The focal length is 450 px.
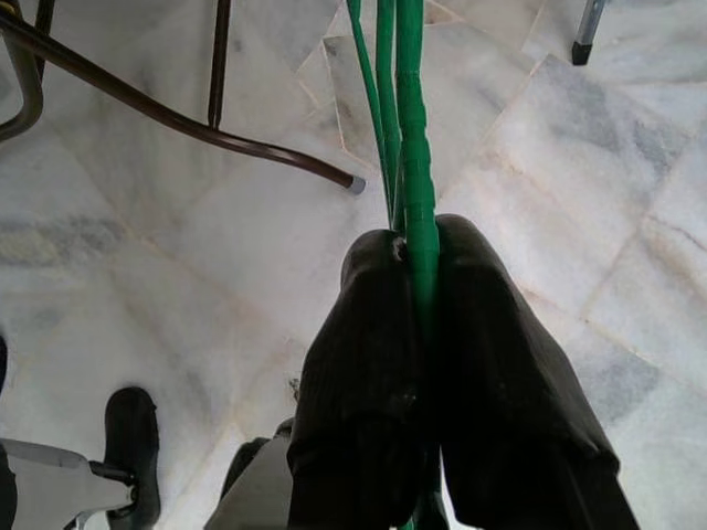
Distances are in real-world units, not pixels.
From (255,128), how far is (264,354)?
35.4 cm

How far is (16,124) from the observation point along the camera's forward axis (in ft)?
1.951

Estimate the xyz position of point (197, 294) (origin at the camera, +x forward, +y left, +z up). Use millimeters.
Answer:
(667, 235, -52)

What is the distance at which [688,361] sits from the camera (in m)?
0.647

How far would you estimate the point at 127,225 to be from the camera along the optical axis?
2.261 ft

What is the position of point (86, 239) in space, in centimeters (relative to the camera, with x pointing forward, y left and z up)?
(68.7, 41.3, 3.1)

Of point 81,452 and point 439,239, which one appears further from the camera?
point 81,452

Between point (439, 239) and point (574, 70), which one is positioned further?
point (574, 70)

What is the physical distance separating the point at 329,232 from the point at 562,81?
454 millimetres

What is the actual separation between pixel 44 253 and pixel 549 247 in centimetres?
76.8

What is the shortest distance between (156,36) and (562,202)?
0.719 meters

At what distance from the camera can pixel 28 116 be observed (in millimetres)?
572

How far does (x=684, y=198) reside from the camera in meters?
0.692

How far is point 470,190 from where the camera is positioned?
2.281 feet

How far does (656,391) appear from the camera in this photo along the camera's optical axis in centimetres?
63.9

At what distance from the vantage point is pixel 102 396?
0.642m

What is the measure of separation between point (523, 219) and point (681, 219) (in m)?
0.241

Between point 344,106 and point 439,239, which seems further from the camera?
point 344,106

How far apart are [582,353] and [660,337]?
11.7 cm

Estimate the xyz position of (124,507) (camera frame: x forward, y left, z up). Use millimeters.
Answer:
(573, 296, -318)

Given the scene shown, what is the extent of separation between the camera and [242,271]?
67.1 centimetres

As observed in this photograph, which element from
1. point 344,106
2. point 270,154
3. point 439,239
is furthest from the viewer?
point 344,106

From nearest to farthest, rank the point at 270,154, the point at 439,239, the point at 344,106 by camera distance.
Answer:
1. the point at 439,239
2. the point at 270,154
3. the point at 344,106
